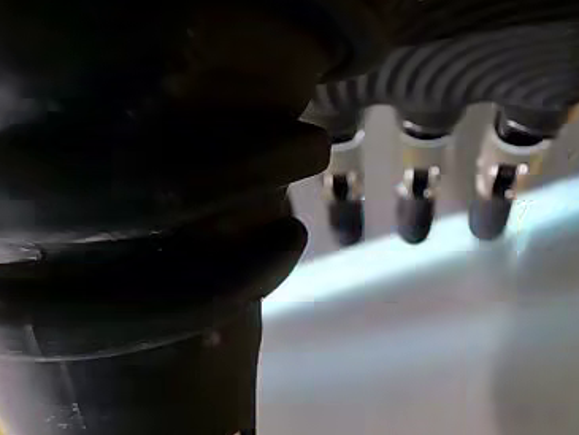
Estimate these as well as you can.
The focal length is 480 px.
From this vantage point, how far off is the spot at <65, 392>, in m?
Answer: 0.062 m.
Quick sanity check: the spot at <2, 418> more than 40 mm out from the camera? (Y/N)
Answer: Y.
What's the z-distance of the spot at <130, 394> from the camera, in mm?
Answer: 63 mm.
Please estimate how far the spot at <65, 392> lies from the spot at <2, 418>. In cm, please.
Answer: 1.3 cm.
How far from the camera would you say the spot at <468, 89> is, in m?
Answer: 0.098 m.
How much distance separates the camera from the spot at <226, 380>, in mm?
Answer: 69 mm.
